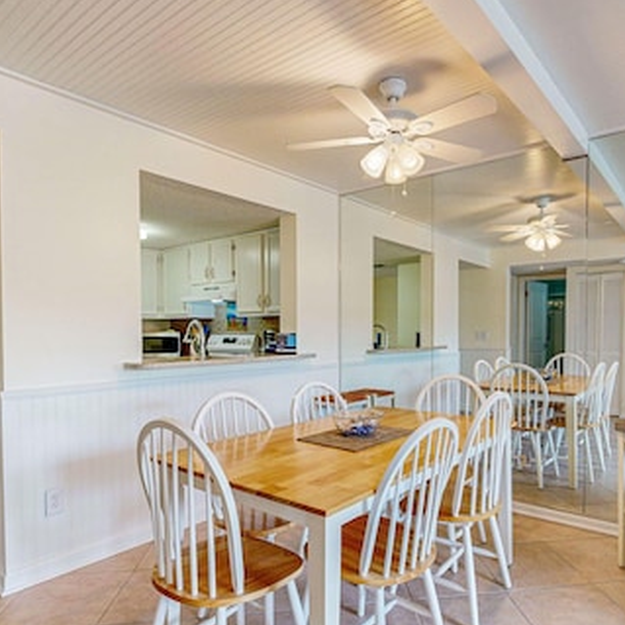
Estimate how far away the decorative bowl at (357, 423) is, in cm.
214.1
